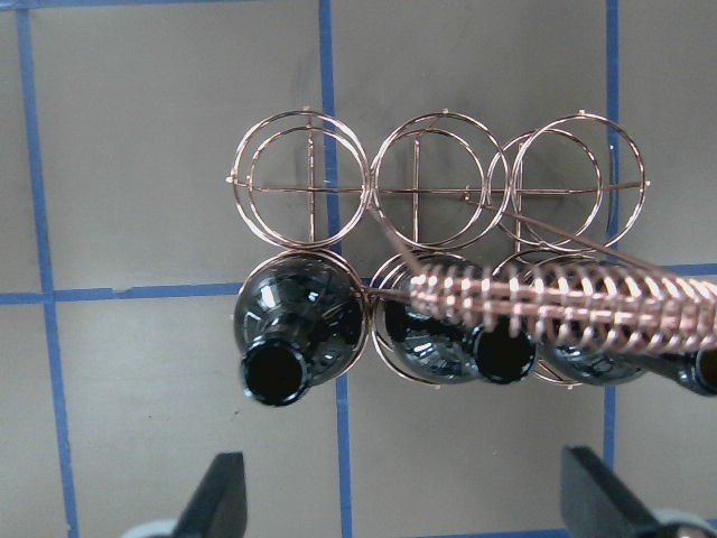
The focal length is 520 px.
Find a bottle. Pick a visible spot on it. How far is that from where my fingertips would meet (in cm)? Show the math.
Where the fingertips would meet: pixel (400, 460), depth ≈ 16.0 cm
Bottle: pixel (299, 313), depth ≈ 24.1 cm
Ahead = object depth − fingertip depth = 24.1 − 16.0 = 8.1 cm
Right of the fingertips ≈ -4.1 cm
Down from the fingertips ≈ -3.8 cm
Straight-line distance = √(ahead² + right² + down²) = √(8.1² + (-4.1)² + (-3.8)²) = 9.8 cm
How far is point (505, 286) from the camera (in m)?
0.120
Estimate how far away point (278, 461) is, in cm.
45.8
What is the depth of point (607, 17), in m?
0.425
